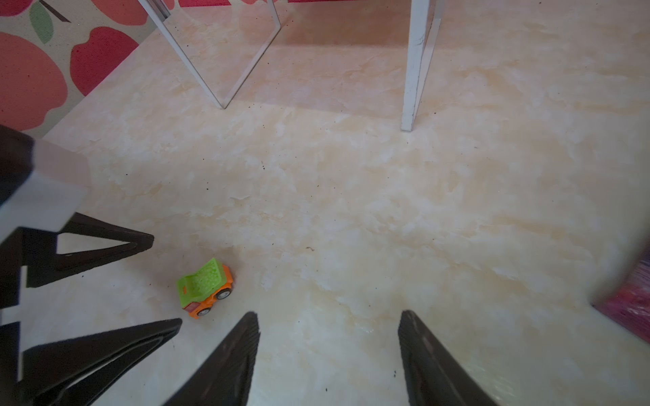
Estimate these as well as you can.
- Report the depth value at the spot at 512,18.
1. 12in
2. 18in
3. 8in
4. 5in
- 1
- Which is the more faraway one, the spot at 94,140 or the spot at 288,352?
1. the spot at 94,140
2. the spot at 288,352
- 1
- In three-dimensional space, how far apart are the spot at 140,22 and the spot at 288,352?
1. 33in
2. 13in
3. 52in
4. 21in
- 1
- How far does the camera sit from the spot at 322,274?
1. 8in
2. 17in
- 1
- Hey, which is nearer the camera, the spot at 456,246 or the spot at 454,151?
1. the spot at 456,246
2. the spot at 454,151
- 1
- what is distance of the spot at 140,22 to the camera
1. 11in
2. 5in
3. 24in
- 3
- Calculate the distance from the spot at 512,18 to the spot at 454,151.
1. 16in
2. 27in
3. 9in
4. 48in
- 3
